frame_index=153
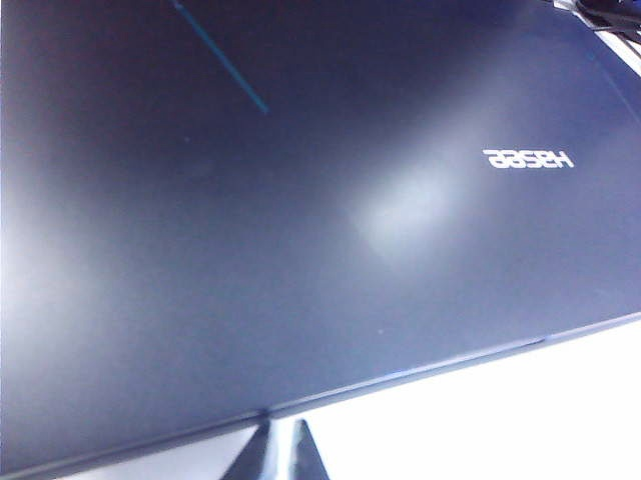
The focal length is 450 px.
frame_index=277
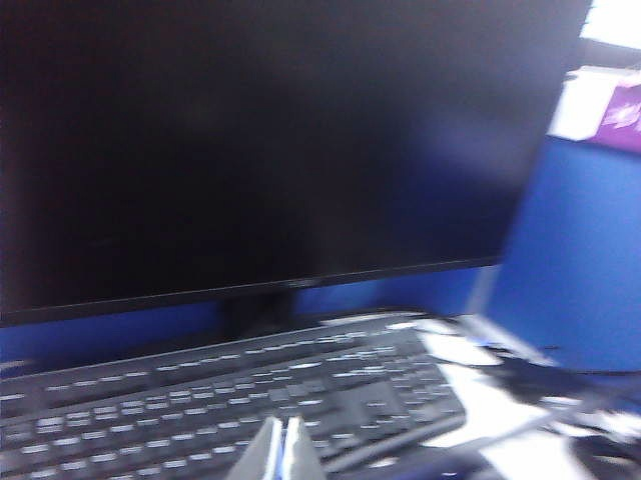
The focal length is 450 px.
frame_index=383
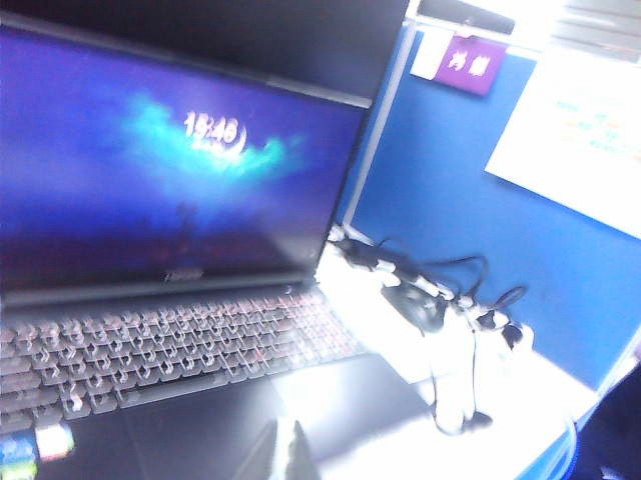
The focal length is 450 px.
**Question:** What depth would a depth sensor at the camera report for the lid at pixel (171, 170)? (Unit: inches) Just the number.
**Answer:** 16.5

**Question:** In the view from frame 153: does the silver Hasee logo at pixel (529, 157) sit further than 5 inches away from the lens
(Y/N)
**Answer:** Y

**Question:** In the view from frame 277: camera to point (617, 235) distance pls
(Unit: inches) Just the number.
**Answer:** 26.2

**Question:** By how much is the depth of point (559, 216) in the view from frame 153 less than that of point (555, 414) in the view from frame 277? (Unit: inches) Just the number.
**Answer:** 14.3

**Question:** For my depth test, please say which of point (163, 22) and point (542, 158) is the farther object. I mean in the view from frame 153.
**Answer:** point (542, 158)

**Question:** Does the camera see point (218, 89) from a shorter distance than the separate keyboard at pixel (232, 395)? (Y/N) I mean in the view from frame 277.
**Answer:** Y

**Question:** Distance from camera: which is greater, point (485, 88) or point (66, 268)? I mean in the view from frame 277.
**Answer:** point (485, 88)

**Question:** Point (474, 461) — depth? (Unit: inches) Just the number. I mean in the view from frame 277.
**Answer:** 16.6

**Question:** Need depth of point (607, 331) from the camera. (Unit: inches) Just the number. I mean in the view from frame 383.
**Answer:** 26.7

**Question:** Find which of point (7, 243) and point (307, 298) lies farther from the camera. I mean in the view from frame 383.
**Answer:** point (307, 298)

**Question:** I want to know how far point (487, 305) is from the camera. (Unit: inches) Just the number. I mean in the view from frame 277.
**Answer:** 34.2

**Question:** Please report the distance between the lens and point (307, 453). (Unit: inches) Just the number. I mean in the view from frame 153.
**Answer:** 3.2

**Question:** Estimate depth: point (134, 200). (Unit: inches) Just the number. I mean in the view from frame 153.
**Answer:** 4.5

